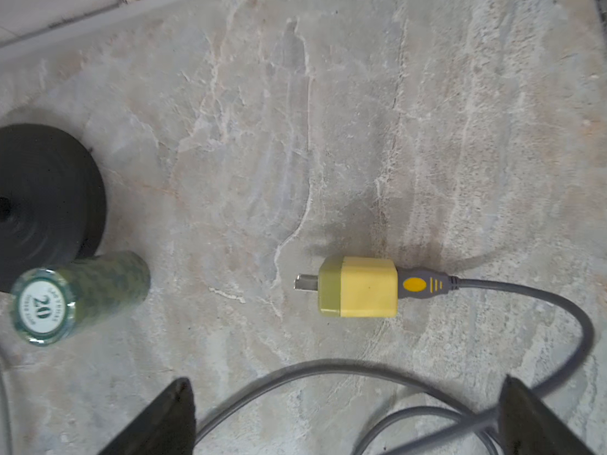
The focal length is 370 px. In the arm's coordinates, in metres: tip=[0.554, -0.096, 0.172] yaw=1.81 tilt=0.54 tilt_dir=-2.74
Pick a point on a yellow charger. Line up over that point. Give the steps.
Yellow charger: pixel (360, 287)
Spot straight below the gripper: (360, 295)
Error right in the image ≈ -0.001 m
Error up in the image ≈ 0.004 m
Image right, in the arm's axes = (cos(yaw), sin(yaw)) = (cos(1.81), sin(1.81)) = (-0.237, 0.972)
Image up, in the arm's axes = (-sin(yaw), cos(yaw)) = (-0.972, -0.237)
Move = error right × image right + error up × image up = -0.001 × (-0.237, 0.972) + 0.004 × (-0.972, -0.237) = (-0.004, -0.002) m
Target = tip + move = (0.554, -0.096) + (-0.004, -0.002) = (0.550, -0.098) m
Distance to move = √((-0.004)² + (-0.002)²) = 0.004 m
Lined up to begin with (within 0.02 m)? 0.004 < 0.02, so yes
